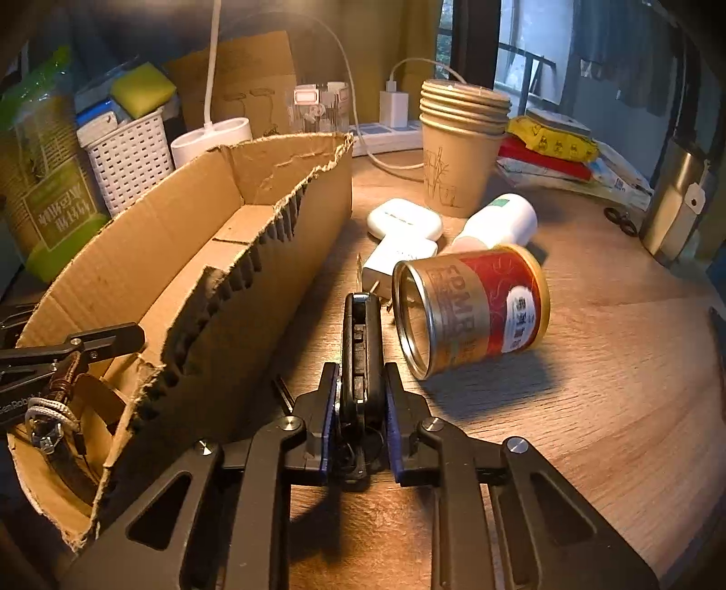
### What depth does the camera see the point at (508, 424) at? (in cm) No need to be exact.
The depth is 11 centimetres.

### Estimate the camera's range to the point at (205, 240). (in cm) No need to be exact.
20 centimetres, roughly.

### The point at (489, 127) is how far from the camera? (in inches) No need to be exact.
Approximately 6 inches.

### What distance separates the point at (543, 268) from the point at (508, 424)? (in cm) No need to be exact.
Somewhere around 13 centimetres.

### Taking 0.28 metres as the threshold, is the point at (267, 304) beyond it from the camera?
Nope

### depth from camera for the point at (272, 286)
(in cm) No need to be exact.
I'd estimate 11 centimetres.

